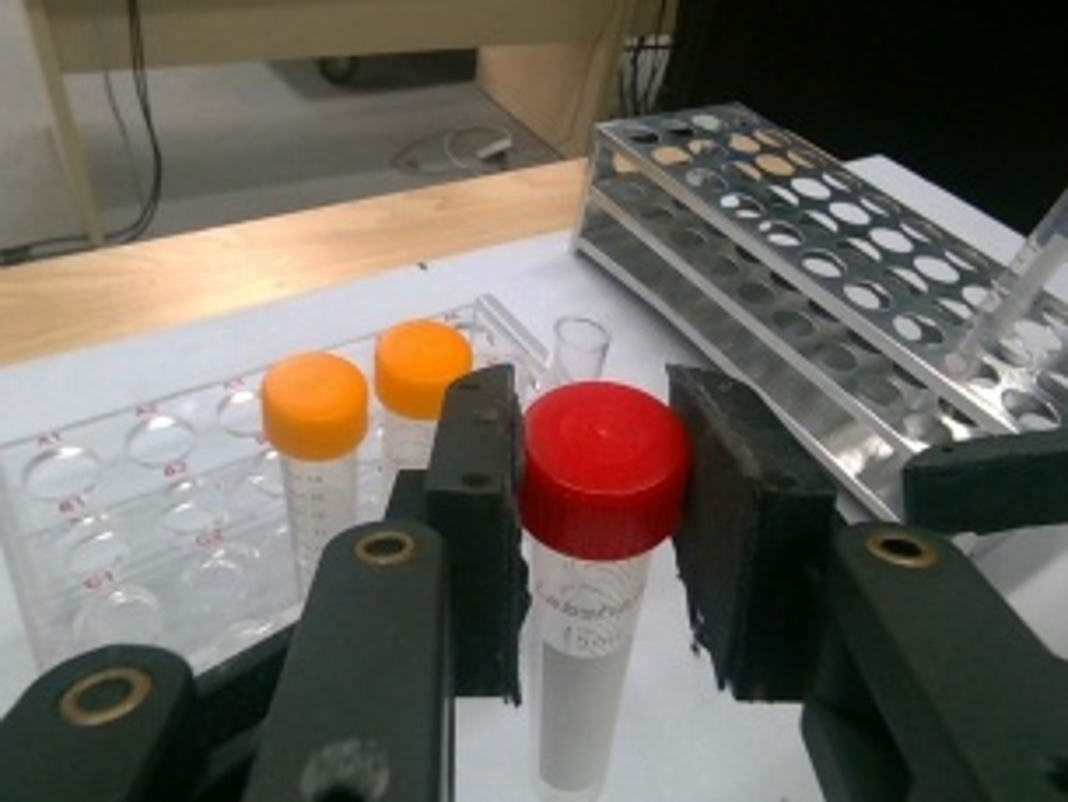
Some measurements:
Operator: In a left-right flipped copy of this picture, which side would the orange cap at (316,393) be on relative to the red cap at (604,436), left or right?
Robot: right
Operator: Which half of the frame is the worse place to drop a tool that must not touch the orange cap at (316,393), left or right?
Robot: left
